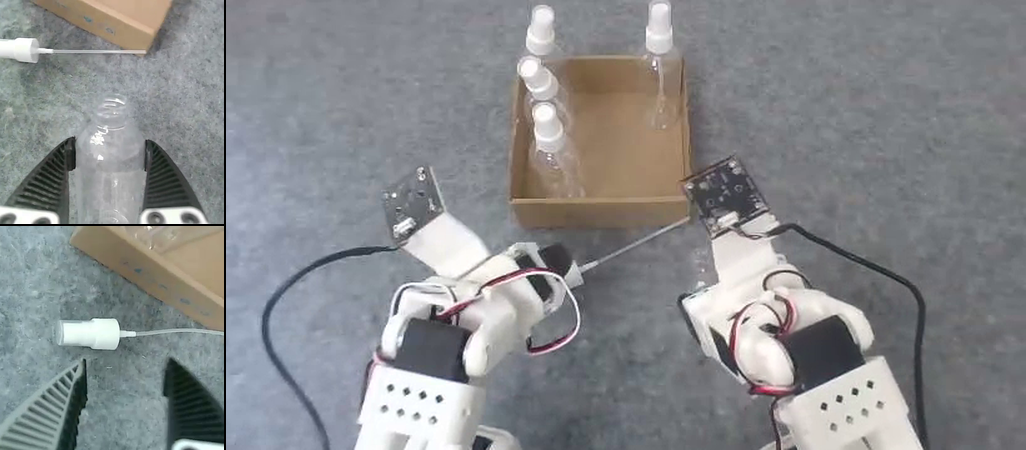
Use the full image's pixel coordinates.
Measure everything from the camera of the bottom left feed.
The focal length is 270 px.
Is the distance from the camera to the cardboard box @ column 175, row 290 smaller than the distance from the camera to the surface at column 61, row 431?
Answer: No
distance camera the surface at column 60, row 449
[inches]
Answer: Approx. 3 in
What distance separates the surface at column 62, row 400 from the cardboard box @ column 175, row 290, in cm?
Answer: Approx. 11 cm
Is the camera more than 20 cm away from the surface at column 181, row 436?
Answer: No
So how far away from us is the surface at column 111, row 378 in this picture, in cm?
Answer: Approx. 20 cm
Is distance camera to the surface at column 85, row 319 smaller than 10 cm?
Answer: No
